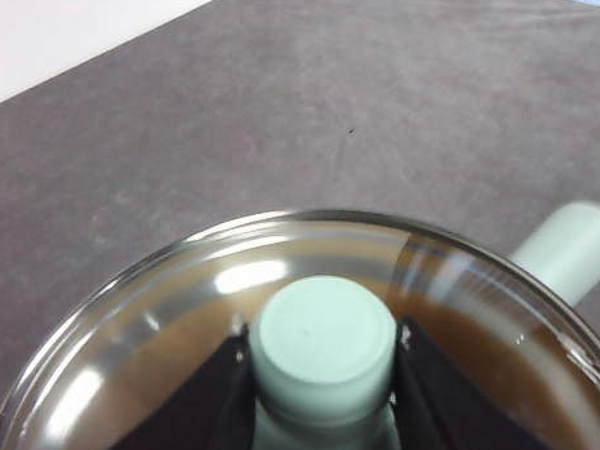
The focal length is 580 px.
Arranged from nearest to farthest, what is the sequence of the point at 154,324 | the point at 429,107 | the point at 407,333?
the point at 407,333, the point at 154,324, the point at 429,107

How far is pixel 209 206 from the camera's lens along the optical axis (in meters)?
0.427

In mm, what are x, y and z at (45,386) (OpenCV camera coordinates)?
(-64, 41, 154)

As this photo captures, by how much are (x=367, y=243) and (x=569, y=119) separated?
37.8cm

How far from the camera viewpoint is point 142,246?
40.1cm

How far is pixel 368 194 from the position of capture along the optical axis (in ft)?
1.415

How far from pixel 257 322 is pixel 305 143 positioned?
0.374 m

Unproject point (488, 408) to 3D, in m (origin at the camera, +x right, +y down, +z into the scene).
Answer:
(0.027, 0.027, 0.085)

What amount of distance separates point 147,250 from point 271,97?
0.205m

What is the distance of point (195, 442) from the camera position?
0.080m

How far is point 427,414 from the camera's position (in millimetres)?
85

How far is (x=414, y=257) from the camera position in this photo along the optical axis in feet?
0.602

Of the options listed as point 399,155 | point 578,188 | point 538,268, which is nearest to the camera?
point 538,268

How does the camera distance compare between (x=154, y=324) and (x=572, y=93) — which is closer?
(x=154, y=324)

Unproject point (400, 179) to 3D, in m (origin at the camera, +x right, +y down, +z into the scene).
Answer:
(0.076, -0.034, 0.441)

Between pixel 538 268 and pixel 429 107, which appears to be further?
pixel 429 107

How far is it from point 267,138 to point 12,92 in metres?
0.252

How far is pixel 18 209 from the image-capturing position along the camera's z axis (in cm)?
43.4

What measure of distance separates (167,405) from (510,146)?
431mm

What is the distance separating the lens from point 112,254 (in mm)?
395

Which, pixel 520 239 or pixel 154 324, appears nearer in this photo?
pixel 154 324

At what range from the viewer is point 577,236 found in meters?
0.229

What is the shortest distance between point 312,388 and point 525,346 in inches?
3.32
